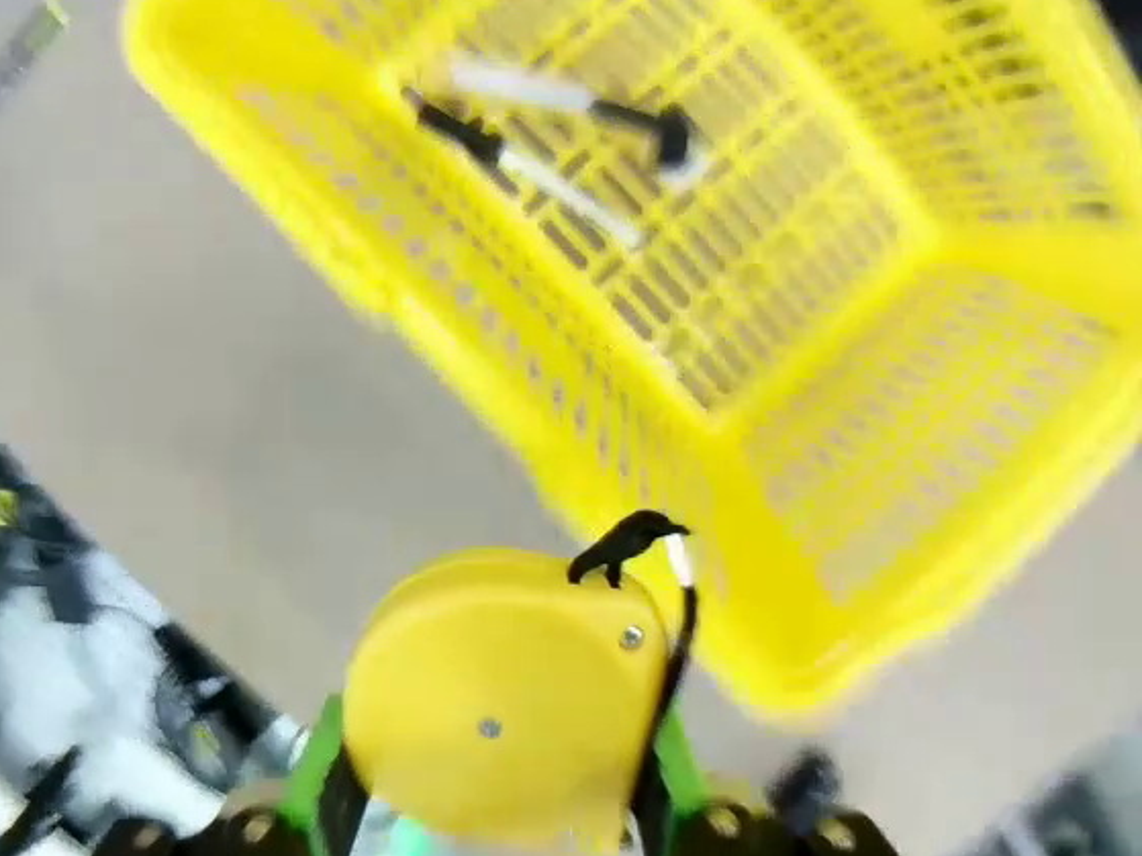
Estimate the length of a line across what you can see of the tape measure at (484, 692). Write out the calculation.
Real span: about 4.9 cm
Opposite edges: (352, 659), (647, 733)
Span in pixels = sqrt((647 - 352)^2 + (733 - 659)^2) = 304 px
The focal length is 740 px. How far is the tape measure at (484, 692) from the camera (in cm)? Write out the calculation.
Depth = focal length * real span / span in pixels = 740 * 4.9 / 304 = 11.9 cm
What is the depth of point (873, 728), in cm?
48.0
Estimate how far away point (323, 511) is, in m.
0.46
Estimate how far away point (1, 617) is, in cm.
69.7
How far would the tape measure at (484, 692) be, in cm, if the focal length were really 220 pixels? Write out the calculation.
Depth = focal length * real span / span in pixels = 220 * 4.9 / 304 = 3.5 cm
